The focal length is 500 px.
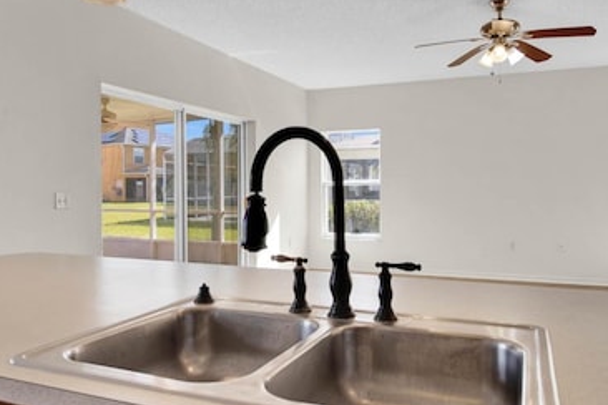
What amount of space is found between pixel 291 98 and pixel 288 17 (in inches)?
107

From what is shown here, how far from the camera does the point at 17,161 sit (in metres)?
3.13

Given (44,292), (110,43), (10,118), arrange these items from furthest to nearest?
(110,43) > (10,118) > (44,292)

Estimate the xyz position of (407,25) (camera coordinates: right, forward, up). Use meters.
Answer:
(0.90, 4.35, 1.53)

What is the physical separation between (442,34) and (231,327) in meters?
4.11

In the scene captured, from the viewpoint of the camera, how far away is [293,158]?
6866 millimetres

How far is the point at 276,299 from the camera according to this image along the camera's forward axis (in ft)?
4.13

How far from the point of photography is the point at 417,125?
673cm

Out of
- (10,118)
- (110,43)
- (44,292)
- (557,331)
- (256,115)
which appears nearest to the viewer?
(557,331)

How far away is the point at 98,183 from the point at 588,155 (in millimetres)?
5417

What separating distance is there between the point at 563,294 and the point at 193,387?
3.39 feet

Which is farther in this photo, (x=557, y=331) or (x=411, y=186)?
(x=411, y=186)

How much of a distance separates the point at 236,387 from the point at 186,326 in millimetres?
506

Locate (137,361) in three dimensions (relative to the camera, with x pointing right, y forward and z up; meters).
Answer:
(-0.35, 1.06, -0.33)

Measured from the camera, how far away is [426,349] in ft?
3.26

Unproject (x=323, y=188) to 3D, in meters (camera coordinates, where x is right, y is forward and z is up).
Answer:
(0.27, 7.25, 0.20)

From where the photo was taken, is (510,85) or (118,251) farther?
(510,85)

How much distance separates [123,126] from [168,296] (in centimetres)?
334

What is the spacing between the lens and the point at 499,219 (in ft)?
21.0

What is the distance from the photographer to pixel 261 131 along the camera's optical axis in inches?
236

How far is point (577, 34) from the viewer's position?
11.5 feet

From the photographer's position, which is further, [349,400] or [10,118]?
[10,118]

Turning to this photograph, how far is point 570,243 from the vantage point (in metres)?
6.07
